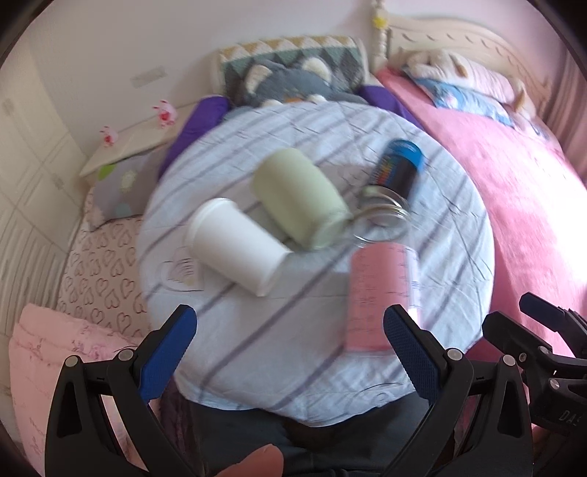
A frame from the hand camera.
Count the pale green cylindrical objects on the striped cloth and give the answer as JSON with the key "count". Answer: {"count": 1}
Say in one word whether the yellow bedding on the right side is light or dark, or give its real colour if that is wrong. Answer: Pink
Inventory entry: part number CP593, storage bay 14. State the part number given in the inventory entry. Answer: The part number is CP593.
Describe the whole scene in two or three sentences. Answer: A rounded surface covered with a striped cloth holds several cylindrical, cup-like objects. Black gripper parts reach in from the lower edge of the view. Behind the surface is a bedroom with a bed, pillows and soft toys.
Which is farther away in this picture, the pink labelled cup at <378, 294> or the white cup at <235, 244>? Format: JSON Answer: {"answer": "white cup"}
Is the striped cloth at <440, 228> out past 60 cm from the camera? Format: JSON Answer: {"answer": false}
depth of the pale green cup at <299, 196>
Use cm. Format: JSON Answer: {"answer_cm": 21.5}
